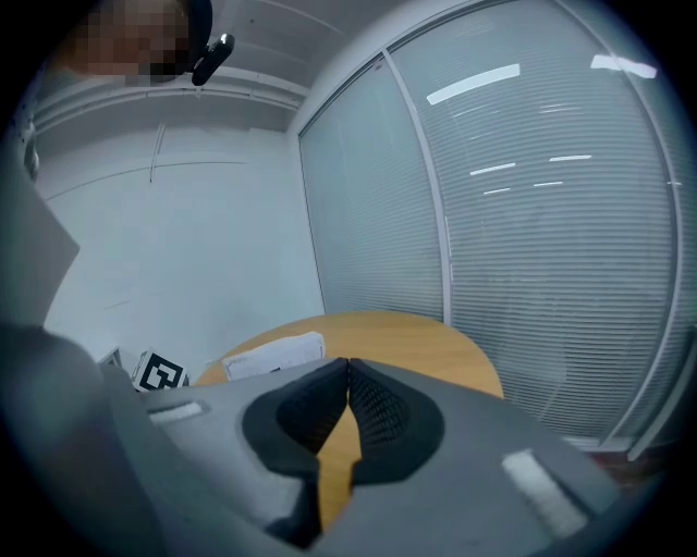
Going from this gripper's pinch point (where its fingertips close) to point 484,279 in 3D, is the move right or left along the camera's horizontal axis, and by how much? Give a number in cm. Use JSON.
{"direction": "right", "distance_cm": 56.9}

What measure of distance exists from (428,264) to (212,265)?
5.154ft

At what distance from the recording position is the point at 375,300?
1062 millimetres

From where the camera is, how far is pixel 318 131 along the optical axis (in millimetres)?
1133

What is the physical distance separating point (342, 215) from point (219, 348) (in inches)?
58.83

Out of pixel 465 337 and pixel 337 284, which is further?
pixel 337 284

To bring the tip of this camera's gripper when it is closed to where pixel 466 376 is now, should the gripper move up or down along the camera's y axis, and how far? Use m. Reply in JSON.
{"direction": "down", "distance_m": 0.198}

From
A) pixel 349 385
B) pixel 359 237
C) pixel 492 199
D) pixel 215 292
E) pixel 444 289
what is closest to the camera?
pixel 349 385

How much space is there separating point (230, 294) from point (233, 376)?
1.236 meters

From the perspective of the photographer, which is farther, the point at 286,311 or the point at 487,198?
the point at 286,311

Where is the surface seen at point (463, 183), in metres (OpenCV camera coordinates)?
(0.478, -0.402, 0.553)

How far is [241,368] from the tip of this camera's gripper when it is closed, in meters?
0.309

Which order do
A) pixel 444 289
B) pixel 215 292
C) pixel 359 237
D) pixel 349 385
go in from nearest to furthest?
pixel 349 385 < pixel 444 289 < pixel 359 237 < pixel 215 292

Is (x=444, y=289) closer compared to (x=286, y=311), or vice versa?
(x=444, y=289)

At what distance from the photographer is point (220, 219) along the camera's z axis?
1.170 m

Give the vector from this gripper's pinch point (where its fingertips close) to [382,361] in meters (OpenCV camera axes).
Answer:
(0.109, 0.205, 0.365)

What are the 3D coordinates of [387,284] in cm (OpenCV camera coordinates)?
(22.3, 3.5, 96.5)

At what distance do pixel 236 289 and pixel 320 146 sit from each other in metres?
1.416

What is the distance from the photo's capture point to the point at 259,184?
1.385m

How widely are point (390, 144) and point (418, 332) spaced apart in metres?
0.966

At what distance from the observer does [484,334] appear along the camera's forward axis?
0.600 metres

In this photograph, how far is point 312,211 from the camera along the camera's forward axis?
4.612 feet

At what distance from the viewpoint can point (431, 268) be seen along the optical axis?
75.0cm

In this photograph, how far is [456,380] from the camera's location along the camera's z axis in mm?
331

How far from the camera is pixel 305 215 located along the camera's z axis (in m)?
1.459

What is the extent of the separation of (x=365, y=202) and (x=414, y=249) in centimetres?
42.9

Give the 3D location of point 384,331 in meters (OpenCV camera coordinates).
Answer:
(0.147, 0.221, 0.662)
